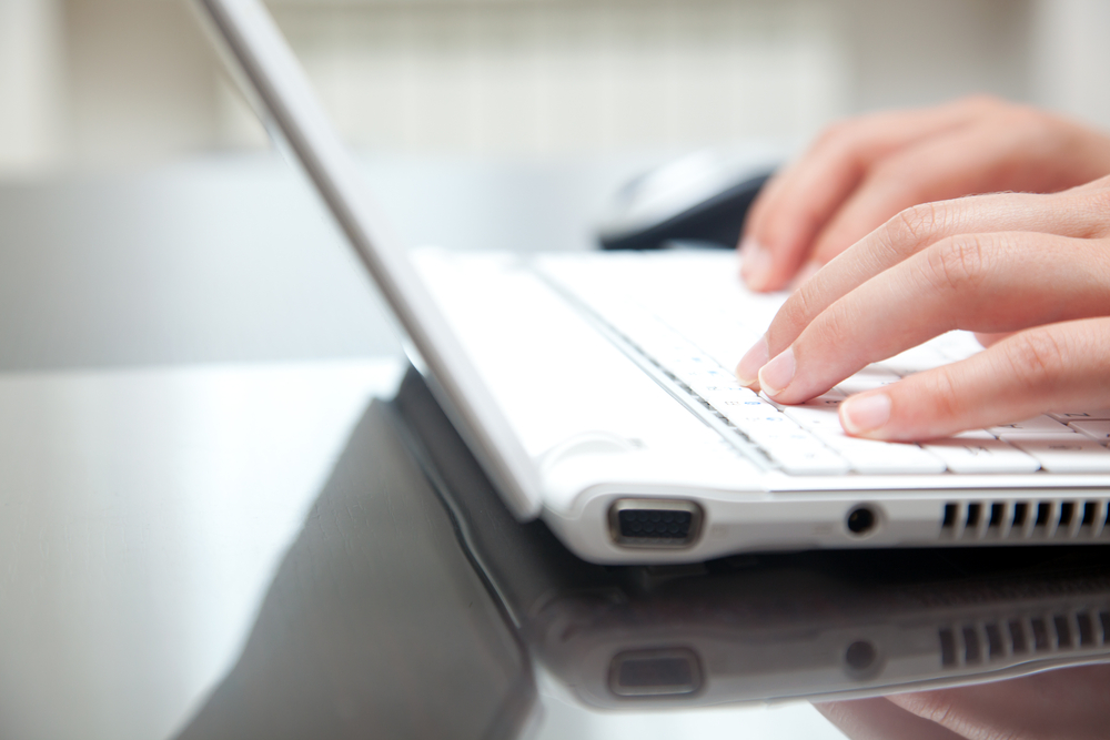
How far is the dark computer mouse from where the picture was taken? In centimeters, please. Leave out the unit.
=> 51.3
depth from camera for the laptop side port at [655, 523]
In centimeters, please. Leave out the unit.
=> 20.5
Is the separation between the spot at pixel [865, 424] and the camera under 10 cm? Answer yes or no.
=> no
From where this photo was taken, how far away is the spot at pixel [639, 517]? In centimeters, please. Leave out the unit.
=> 20.4
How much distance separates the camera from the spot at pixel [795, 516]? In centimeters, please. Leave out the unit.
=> 20.7
